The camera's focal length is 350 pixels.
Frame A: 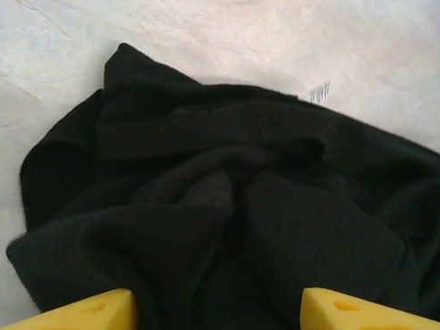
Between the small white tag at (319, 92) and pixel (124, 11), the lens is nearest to pixel (124, 11).
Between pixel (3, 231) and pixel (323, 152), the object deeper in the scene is pixel (323, 152).
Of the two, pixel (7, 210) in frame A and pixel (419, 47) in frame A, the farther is pixel (419, 47) in frame A.
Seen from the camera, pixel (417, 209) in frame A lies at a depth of 227 millimetres.
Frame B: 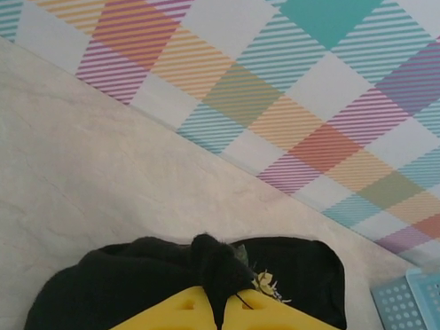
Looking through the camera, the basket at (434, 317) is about 736 millimetres away.
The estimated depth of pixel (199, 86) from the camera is 512 millimetres.
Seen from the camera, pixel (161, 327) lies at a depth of 70 millimetres.
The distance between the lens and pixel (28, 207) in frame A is 178 millimetres.
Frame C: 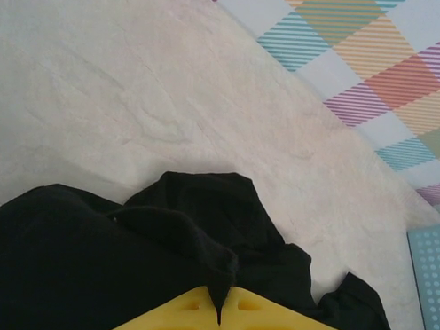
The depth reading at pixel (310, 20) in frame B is 425 millimetres.
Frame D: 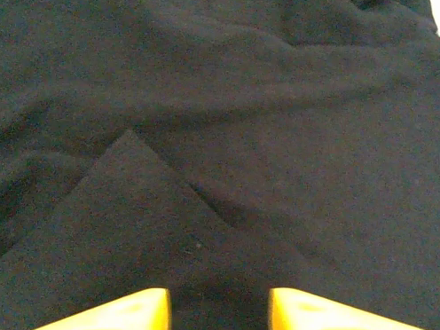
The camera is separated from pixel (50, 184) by 151 millimetres.
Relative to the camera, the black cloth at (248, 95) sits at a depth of 175 millimetres.
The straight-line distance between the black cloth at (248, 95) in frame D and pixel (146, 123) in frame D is 53 millimetres.
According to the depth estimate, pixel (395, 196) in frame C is 709 millimetres from the camera.
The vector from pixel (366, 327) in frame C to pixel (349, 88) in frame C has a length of 380 millimetres.
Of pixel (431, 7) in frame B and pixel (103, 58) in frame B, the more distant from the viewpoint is pixel (103, 58) in frame B.
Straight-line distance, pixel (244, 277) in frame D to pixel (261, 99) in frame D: 87 millimetres.
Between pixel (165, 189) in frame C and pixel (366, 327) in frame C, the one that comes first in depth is pixel (165, 189) in frame C.
